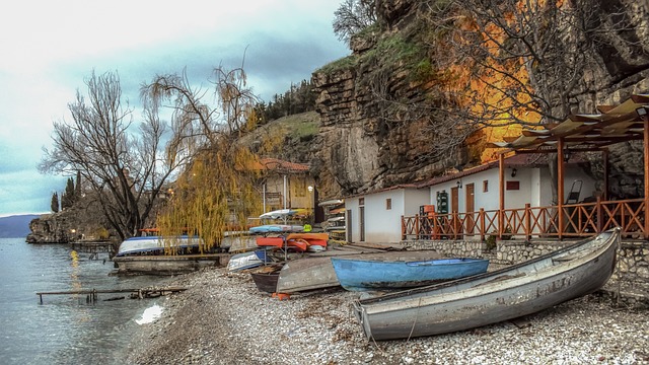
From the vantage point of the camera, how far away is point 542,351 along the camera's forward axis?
8.36 metres

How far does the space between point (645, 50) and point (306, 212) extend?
128 ft

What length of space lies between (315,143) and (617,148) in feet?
152

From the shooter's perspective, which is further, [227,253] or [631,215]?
[227,253]

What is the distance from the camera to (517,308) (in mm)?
9570

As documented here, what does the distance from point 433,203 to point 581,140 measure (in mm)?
12092

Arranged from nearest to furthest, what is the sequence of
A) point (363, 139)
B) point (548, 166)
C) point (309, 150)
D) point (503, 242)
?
point (503, 242) → point (548, 166) → point (363, 139) → point (309, 150)

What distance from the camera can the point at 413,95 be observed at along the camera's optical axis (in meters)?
31.2

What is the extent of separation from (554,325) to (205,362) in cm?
733

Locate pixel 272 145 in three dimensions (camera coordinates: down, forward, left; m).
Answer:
(-2.12, 27.73, 3.00)

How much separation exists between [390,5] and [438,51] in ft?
33.6

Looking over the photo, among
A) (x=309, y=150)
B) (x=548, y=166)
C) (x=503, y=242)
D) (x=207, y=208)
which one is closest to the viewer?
(x=503, y=242)

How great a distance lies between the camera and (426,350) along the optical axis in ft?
30.1

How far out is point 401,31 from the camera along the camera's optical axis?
114 ft

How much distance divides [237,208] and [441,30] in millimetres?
16257

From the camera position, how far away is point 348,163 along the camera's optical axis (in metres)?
39.0

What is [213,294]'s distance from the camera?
18.9m

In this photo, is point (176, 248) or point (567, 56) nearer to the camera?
point (567, 56)

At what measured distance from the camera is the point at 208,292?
19.5 metres

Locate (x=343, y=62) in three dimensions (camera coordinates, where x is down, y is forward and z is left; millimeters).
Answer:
(-9740, 39188, -1521)

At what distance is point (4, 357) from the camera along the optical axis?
1396 cm

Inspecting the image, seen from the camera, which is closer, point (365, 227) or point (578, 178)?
point (578, 178)

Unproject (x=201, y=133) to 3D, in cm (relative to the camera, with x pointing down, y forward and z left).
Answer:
(-281, 2761, 704)
